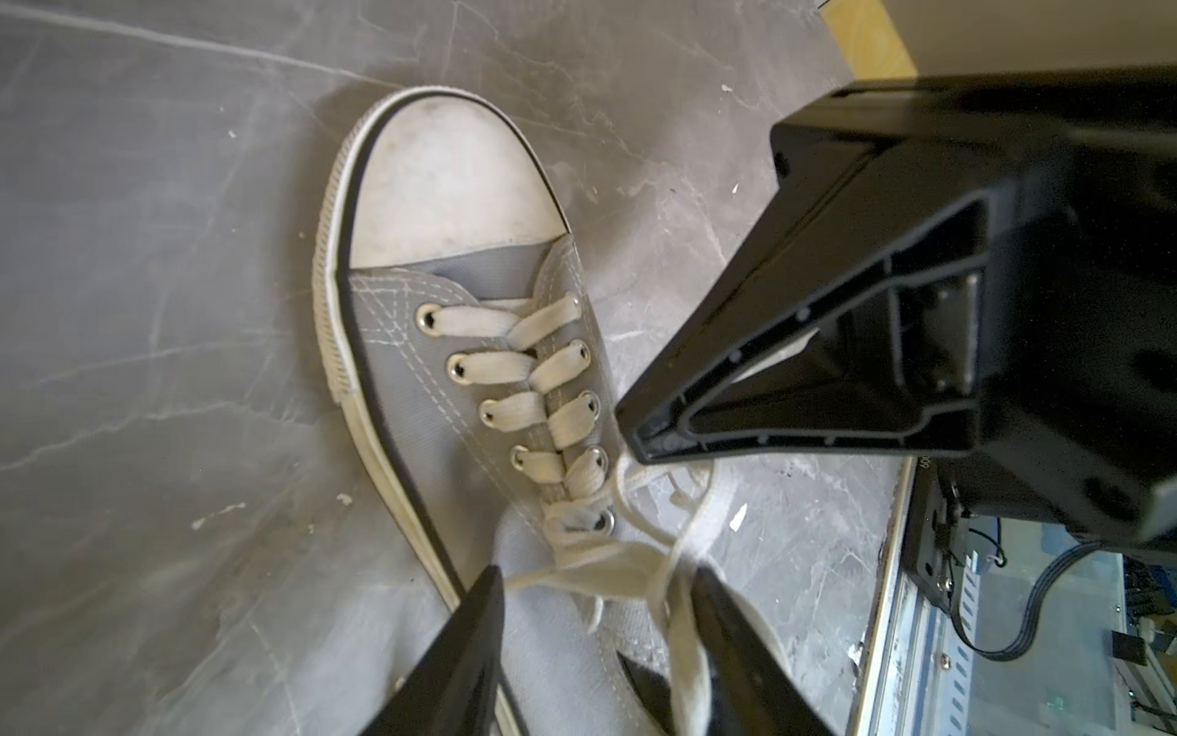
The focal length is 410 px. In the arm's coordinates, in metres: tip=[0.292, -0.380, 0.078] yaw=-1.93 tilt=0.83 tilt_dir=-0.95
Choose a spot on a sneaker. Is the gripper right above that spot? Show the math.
Sneaker: pixel (460, 335)
Where the gripper would land: (521, 548)
Gap right in the image: about -0.026 m
Gap up in the image: about 0.060 m
Image right, in the arm's axes = (cos(yaw), sin(yaw)) = (cos(-1.93), sin(-1.93)) = (-0.352, -0.936)
Image up, in the arm's axes = (-sin(yaw), cos(yaw)) = (0.936, -0.352)
Move = gap right * image right + gap up * image up = -0.026 * (-0.352, -0.936) + 0.060 * (0.936, -0.352) = (0.065, 0.003) m
New position = tip + move = (0.292, -0.380) + (0.065, 0.003) = (0.357, -0.377) m
Distance to move = sqrt(0.065^2 + 0.003^2) = 0.065 m
Lined up (within 0.02 m)? 0.065 >= 0.02, so no
